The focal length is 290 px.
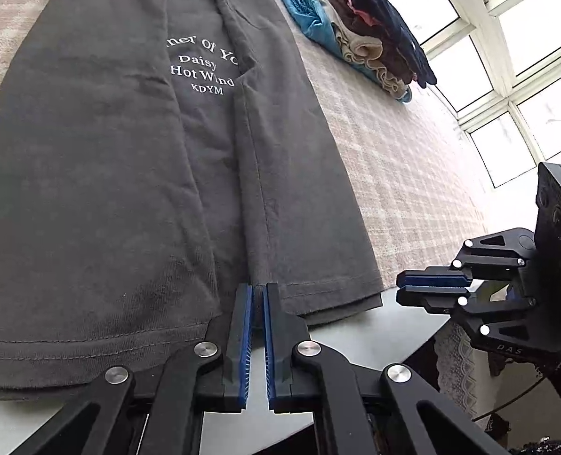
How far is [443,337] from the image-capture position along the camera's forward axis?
0.878 metres

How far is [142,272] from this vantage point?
0.115 metres

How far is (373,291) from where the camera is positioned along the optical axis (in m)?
0.219

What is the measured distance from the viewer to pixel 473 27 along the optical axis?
0.696 metres

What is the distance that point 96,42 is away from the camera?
13.3 cm

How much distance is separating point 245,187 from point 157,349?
0.342 feet

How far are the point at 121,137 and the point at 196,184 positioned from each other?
5.0 centimetres

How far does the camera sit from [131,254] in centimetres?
11.4

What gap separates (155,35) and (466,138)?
5.471 feet

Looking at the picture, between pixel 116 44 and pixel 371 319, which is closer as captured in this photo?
pixel 116 44

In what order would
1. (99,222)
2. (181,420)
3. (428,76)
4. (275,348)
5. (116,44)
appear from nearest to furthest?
1. (181,420)
2. (275,348)
3. (99,222)
4. (116,44)
5. (428,76)

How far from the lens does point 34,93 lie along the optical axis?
0.331 feet

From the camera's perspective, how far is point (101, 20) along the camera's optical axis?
0.459ft

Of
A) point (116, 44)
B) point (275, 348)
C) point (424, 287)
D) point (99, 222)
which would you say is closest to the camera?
point (275, 348)

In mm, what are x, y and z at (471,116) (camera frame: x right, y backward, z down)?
(1142, -1334, -627)

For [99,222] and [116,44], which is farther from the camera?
[116,44]

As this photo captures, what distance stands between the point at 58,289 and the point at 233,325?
0.074 meters

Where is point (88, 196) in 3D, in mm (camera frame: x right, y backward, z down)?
(-87, -110, -14)

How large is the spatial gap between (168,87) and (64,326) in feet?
0.493

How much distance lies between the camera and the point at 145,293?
0.113m

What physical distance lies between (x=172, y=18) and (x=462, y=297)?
1.090ft

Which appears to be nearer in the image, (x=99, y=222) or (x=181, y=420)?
(x=181, y=420)

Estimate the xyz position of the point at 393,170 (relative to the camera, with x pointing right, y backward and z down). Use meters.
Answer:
(0.153, -0.363, -0.075)
